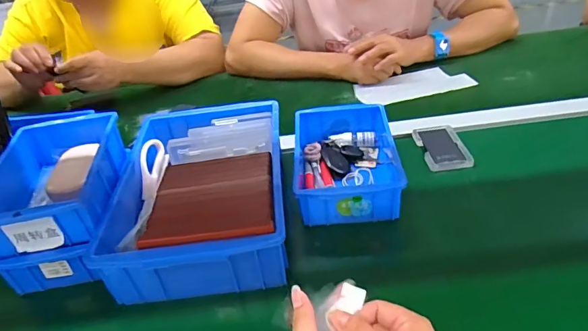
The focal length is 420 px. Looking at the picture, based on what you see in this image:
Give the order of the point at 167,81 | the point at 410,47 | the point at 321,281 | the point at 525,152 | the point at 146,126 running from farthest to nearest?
the point at 167,81
the point at 410,47
the point at 525,152
the point at 146,126
the point at 321,281

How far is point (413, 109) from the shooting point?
0.803m

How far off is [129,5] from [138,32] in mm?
63

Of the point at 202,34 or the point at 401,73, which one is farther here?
the point at 202,34

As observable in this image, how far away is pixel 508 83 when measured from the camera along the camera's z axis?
798 mm

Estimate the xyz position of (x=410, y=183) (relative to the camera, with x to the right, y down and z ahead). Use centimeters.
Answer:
(16.4, 2.5, 59.6)

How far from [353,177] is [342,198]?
9.3cm

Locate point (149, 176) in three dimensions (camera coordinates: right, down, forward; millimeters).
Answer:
(-198, 15, 581)

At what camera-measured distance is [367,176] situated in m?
0.602

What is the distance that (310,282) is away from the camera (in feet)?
1.574

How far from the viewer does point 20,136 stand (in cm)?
57.5

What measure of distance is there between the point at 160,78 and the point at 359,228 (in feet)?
1.967

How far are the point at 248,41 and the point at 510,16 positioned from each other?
55.6 centimetres

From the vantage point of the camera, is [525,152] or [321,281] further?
[525,152]

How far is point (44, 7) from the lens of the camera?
1017 millimetres

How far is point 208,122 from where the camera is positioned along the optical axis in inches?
25.57

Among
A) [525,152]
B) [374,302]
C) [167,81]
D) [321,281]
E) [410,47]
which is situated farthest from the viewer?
[167,81]

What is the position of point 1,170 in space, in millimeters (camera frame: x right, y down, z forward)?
(-358, 6, 520)

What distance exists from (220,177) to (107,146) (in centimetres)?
15.6

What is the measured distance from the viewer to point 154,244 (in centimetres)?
44.0

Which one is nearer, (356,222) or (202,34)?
(356,222)

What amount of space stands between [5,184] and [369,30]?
79.7 centimetres

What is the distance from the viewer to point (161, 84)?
3.067ft
